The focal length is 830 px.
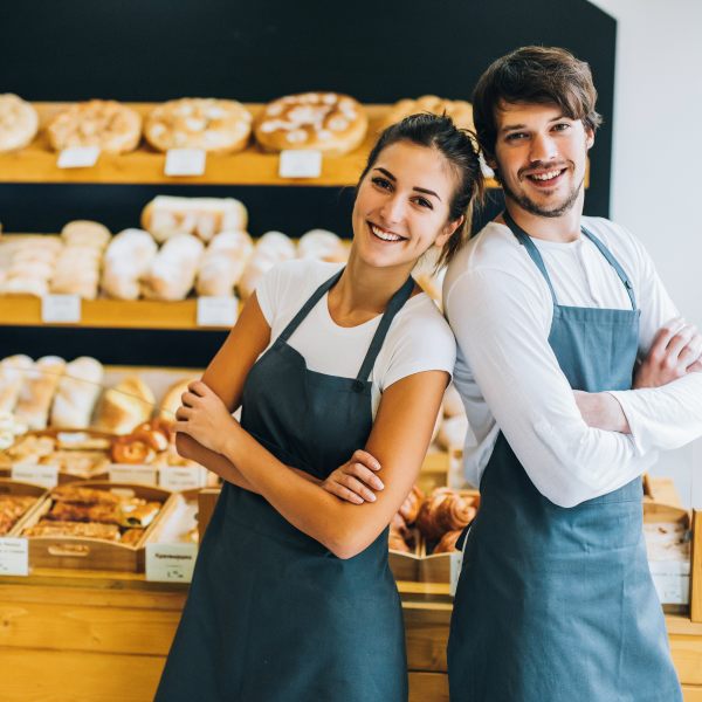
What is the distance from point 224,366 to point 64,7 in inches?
90.5

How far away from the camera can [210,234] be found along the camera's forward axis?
120 inches

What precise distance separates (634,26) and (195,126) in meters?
1.55

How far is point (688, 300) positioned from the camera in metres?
2.98

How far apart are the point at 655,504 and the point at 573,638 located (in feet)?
1.70

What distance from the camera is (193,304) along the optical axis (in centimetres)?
274

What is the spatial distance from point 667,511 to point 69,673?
1.40 metres

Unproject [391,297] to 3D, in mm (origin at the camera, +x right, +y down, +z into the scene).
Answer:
(73, -96, 1507)

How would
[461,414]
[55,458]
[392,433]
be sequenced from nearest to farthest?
[392,433] < [55,458] < [461,414]

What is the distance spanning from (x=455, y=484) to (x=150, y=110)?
182 centimetres

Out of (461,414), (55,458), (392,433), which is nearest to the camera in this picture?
(392,433)

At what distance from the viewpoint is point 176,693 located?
5.01 ft

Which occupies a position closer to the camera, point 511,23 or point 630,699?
point 630,699

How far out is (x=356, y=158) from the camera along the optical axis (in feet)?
8.79

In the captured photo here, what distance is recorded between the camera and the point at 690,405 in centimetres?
142

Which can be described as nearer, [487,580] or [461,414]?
[487,580]

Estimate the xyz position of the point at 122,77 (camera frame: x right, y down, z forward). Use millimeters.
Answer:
(-889, -1062, 3240)

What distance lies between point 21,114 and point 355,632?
2391 mm

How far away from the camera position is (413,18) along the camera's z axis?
3.05m

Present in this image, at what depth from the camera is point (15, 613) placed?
1893mm

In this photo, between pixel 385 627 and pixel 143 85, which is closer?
pixel 385 627

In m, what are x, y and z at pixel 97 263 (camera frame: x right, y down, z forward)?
(-0.89, -0.31, 2.94)

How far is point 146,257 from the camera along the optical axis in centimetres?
286
